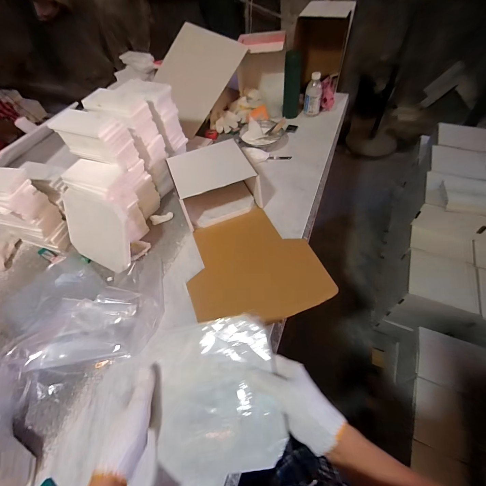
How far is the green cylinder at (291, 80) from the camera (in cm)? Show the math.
Opposite edges: (293, 49), (290, 118)
Physical span: about 27.6 cm
Span in pixels = sqrt((293 - 290)^2 + (118 - 49)^2) = 69 px
Focal length: about 270 px
Distance from the camera = focal length * physical span / span in pixels = 270 * 27.6 / 69 = 108.0 cm
